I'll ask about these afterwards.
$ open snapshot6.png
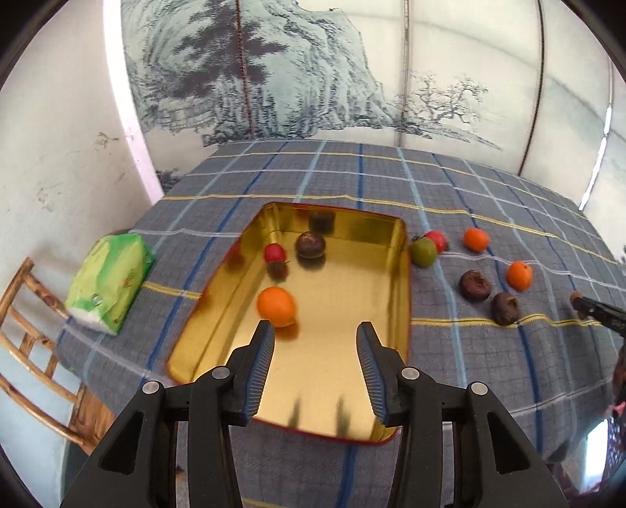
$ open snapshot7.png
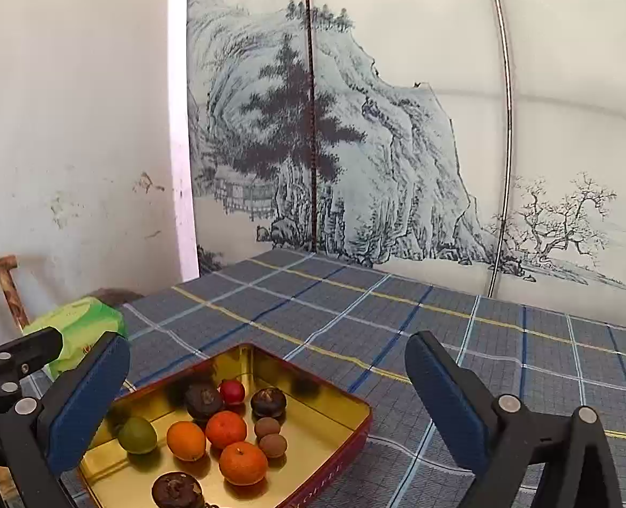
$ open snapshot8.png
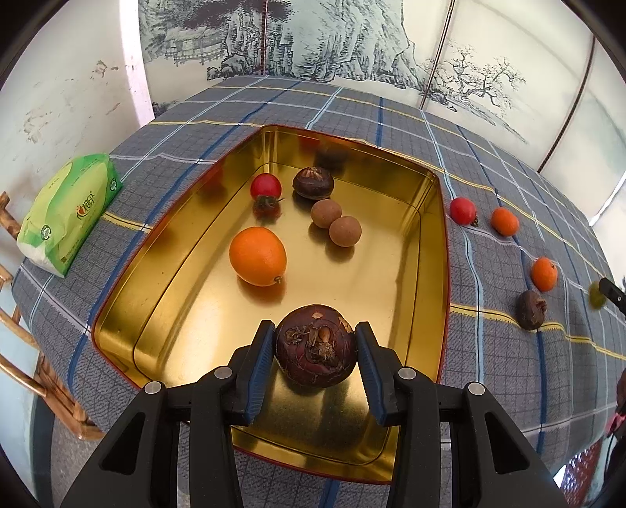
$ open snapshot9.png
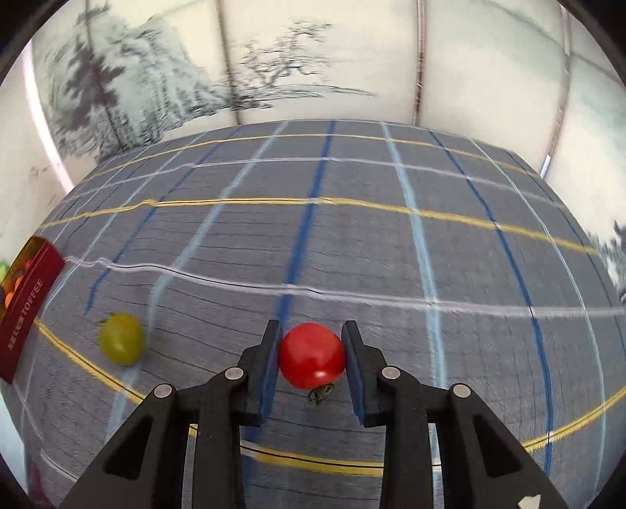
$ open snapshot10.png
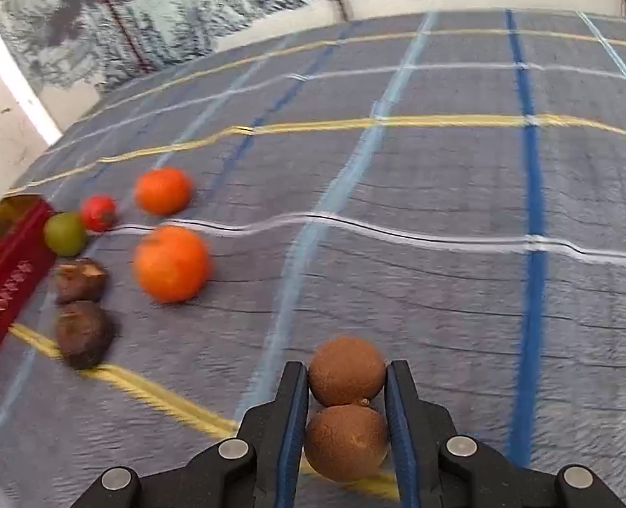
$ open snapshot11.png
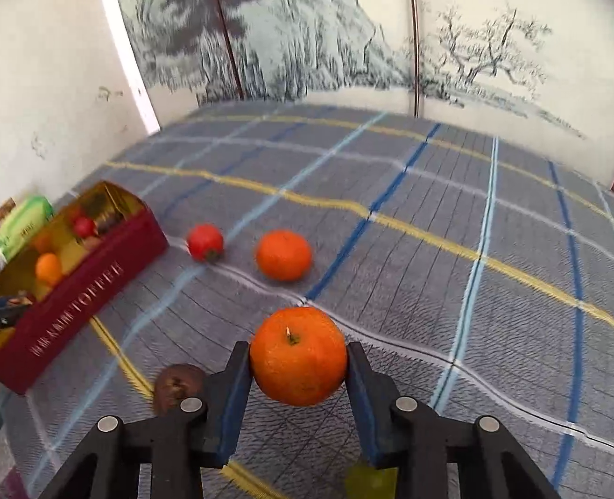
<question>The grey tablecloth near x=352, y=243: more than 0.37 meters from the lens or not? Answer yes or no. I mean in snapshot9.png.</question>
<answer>No.</answer>
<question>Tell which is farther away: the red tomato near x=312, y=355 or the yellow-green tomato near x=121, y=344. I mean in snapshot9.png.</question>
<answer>The yellow-green tomato.</answer>
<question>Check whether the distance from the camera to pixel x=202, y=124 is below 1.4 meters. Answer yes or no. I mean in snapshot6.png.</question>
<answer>Yes.</answer>
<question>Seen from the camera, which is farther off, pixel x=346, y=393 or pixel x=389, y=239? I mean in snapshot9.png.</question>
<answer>Pixel x=389, y=239.</answer>
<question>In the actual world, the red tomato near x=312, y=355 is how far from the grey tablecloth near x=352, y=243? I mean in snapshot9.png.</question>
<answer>Roughly 0.125 meters.</answer>
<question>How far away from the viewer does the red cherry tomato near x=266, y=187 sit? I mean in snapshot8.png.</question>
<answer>Roughly 0.190 meters.</answer>
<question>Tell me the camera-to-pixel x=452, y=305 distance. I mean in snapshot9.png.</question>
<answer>Roughly 0.155 meters.</answer>
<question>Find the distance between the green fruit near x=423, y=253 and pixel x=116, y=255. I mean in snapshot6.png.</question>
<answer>Roughly 0.378 meters.</answer>
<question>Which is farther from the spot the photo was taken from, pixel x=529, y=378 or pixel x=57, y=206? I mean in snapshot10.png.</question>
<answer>Pixel x=57, y=206.</answer>
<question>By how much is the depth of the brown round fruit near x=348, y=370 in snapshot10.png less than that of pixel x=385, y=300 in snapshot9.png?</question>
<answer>0.050 meters.</answer>
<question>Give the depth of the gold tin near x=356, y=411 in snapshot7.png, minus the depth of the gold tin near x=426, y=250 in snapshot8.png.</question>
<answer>0.114 meters.</answer>
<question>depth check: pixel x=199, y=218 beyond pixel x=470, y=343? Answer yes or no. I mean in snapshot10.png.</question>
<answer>Yes.</answer>
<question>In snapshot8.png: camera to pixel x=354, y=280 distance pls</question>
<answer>Roughly 0.178 meters.</answer>
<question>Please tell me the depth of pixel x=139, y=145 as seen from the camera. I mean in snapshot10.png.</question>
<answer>Roughly 0.405 meters.</answer>
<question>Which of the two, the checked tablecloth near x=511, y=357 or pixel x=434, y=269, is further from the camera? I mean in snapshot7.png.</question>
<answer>Pixel x=434, y=269.</answer>
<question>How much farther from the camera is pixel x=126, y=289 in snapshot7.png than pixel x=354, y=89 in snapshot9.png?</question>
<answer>0.567 meters.</answer>
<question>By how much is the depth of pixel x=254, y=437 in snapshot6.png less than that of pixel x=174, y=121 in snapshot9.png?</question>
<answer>0.414 meters.</answer>
